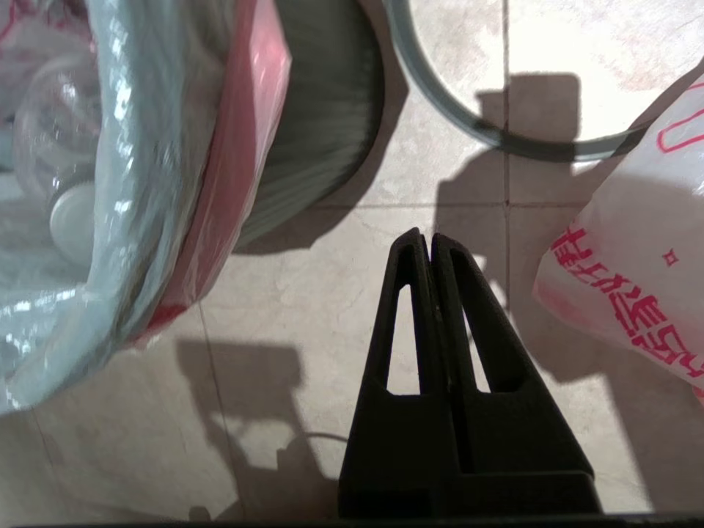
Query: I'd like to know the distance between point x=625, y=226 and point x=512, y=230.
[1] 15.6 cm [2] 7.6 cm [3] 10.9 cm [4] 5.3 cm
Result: 3
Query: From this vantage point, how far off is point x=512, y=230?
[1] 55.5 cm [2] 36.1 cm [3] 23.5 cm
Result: 2
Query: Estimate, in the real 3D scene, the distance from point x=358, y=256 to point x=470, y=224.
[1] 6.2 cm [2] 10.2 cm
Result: 2
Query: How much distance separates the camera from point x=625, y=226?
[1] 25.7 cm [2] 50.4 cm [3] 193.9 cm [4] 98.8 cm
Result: 1
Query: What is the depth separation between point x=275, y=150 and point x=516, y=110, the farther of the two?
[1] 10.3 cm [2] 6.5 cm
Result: 1
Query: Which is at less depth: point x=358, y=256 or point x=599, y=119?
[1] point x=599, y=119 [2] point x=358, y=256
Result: 1
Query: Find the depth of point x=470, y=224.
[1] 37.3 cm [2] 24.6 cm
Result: 1
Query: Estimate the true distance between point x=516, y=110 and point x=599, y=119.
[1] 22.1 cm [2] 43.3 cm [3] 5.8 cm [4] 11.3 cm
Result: 3
